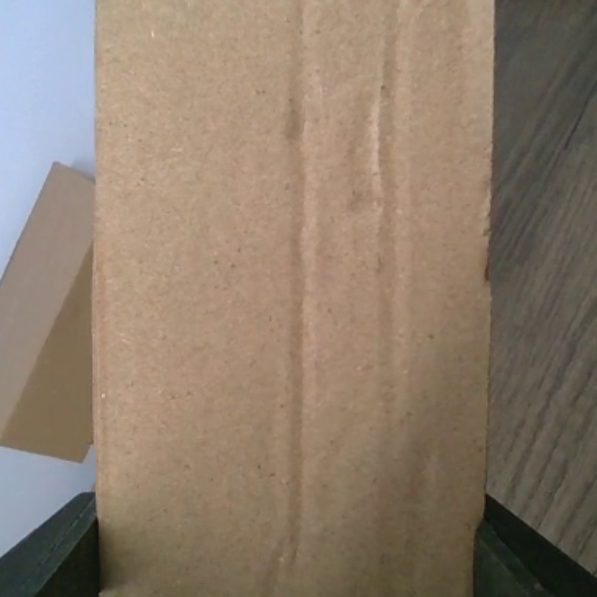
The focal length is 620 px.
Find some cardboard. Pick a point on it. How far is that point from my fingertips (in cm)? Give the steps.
Where the fingertips would meet: pixel (281, 525), depth ~ 9.5 cm
Cardboard: pixel (296, 69), depth ~ 7.3 cm
Ahead = object depth - fingertip depth = 7.3 - 9.5 = -2.2 cm
Right of the fingertips ~ 0.2 cm
Down from the fingertips ~ -6.2 cm
Straight-line distance = sqrt(ahead**2 + right**2 + down**2) = sqrt((-2.2)**2 + 0.2**2 + (-6.2)**2) = 6.6 cm
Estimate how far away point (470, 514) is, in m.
0.07
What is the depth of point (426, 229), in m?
0.07
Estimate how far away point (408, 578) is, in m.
0.08
